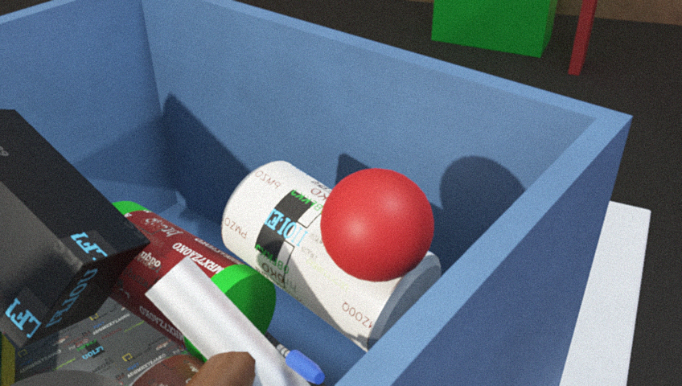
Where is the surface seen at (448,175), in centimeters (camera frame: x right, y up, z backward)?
(6.8, 1.1, -42.5)

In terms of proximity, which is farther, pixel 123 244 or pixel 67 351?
pixel 67 351

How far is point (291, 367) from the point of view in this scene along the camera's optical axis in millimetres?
315

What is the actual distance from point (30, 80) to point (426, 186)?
0.980 ft

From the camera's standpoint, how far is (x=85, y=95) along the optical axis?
53.4 cm

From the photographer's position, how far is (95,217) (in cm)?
40.3

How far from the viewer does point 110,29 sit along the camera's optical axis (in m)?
0.531

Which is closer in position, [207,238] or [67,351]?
[67,351]

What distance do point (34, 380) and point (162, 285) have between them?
8.7 cm

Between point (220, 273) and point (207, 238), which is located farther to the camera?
point (207, 238)

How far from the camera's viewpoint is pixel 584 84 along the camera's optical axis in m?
2.488

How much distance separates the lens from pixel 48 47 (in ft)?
1.624

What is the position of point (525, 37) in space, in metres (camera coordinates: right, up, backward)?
(0.731, 0.617, -2.666)

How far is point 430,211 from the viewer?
327 mm

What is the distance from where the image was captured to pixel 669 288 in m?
1.591

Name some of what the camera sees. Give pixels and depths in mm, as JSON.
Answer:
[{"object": "can", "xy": [299, 259], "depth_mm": 372}, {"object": "ball", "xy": [376, 225], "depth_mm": 308}]

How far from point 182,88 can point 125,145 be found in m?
0.073

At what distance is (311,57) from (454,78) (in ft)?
0.361
